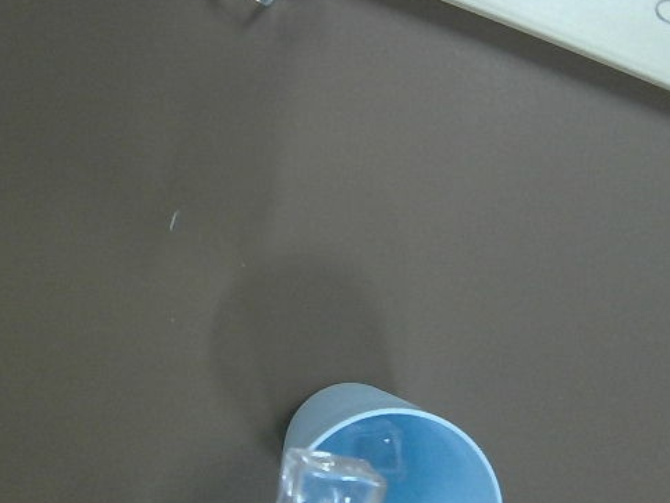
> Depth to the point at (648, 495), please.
32.1 centimetres
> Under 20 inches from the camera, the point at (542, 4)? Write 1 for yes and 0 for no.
1
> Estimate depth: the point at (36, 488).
27.2 centimetres
